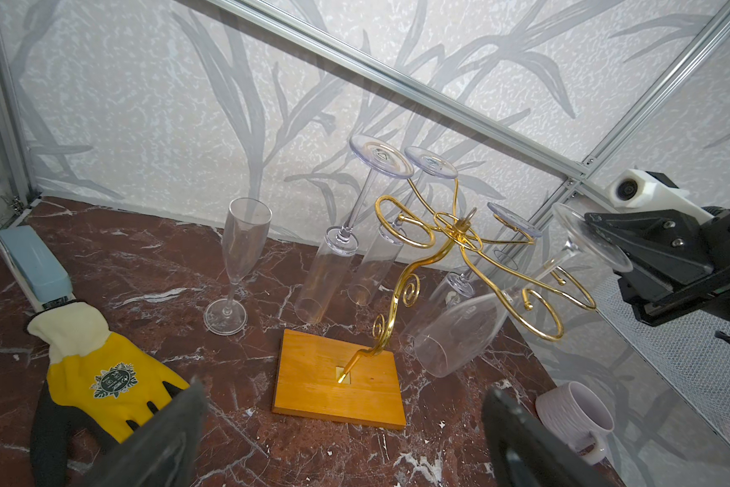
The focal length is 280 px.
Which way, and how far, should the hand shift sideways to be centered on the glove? 0.269 m to the left
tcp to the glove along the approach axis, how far ~0.156 m
